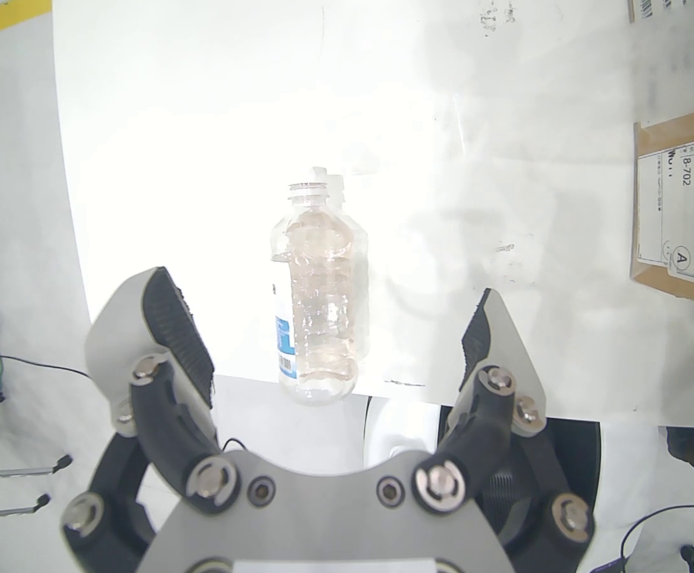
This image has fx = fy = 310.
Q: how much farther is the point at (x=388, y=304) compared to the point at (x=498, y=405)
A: About 18.7cm
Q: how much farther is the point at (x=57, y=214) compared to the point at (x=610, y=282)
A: About 76.8cm
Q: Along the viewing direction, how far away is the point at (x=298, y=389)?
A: About 23.7cm
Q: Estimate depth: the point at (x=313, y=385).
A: About 24.1cm
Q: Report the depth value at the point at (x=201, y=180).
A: About 26.8cm
